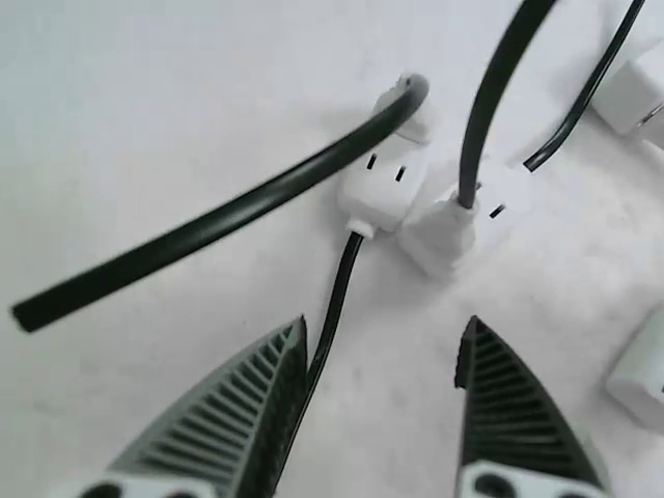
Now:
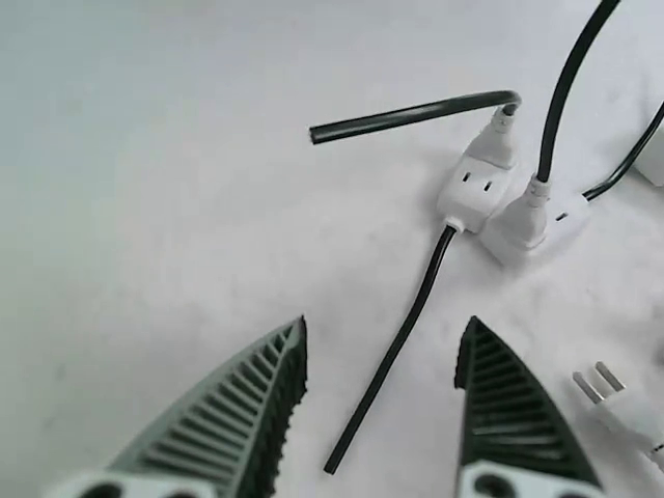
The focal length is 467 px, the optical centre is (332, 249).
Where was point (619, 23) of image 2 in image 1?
out of view
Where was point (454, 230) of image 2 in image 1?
[362, 237]
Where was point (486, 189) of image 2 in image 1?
[398, 178]
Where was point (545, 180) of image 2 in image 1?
[469, 206]
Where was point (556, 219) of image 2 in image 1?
[490, 215]
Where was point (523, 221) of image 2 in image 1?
[445, 239]
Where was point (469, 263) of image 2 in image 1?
[385, 276]
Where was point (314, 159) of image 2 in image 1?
[172, 139]
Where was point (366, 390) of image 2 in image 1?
hidden
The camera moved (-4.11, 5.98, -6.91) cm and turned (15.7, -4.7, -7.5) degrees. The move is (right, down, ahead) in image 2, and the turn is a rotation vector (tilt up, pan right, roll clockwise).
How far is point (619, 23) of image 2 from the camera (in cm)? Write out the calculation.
In image 1: out of view, so can't triangulate
Depth ≈ 35.9 cm
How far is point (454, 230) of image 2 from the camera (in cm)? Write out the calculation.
In image 1: (362, 237)
Lens distortion: small
Corrected for the turn = (362, 237) rotated by (-15.7, 4.7, 7.5) degrees = (395, 374)
Disparity in y = 374 - 230 = 144 px
Pixels from centre = 374 - 249 = 125 px
Depth = (focal length · move down - pixels from centre · move ahead) / disparity = (467 · 5.98 - 125 · (-6.91)) / 144 = (2792.66 - (-863.75)) / 144 = 3656.41 / 144 = 25.4 cm
